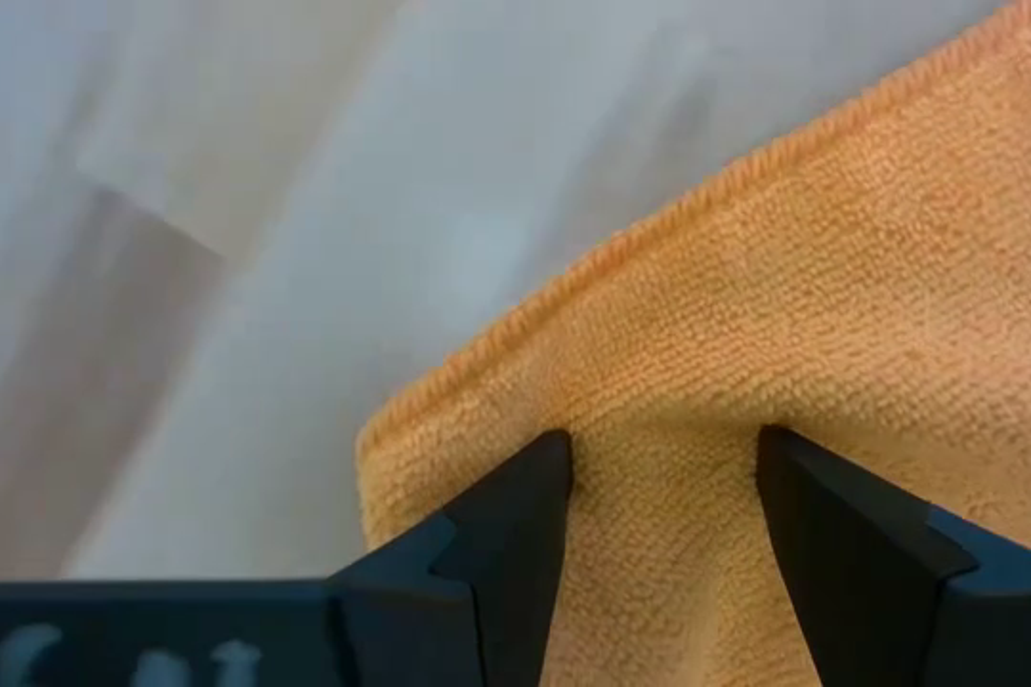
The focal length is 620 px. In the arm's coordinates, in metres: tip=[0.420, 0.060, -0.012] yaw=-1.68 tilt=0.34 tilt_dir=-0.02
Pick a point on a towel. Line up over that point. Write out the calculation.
Towel: pixel (663, 405)
Spot straight below the gripper: (658, 458)
Gap right in the picture ≈ 0.001 m
Gap up in the picture ≈ 0.011 m
Picture right, in the arm's axes = (cos(yaw), sin(yaw)) = (cos(-1.68), sin(-1.68)) = (-0.109, -0.994)
Picture up, in the arm's axes = (-sin(yaw), cos(yaw)) = (0.994, -0.109)
Move = gap right * picture right + gap up * picture up = 0.001 * (-0.109, -0.994) + 0.011 * (0.994, -0.109) = (0.011, -0.002) m
New position = tip + move = (0.420, 0.060) + (0.011, -0.002) = (0.431, 0.058) m
Distance to move = sqrt(0.011^2 + (-0.002)^2) = 0.011 m
Lined up before moving (within 0.02 m)? 0.011 < 0.02, so yes
